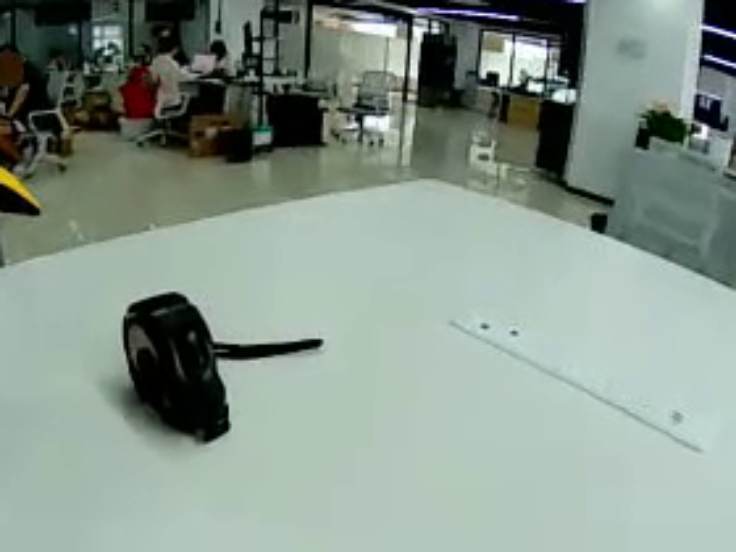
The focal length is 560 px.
[request] So how far away from us is the tape measure at <174, 361> in this picture?
[reply] 1.2 feet
[request] which of the spot at pixel <32, 240> and the spot at pixel <629, 51> does the camera see from farther away
[reply] the spot at pixel <629, 51>
[request] As seen in the photo, which lies farther from the camera: the spot at pixel <366, 124> or the spot at pixel <506, 245>?
[reply] the spot at pixel <366, 124>
[request] Please report the distance between the lens and the spot at pixel <148, 1>.
[reply] 17.9 feet
[request] what's the real distance the spot at pixel <529, 327> to the tape measure at <174, 361>
[reply] 1.3 feet
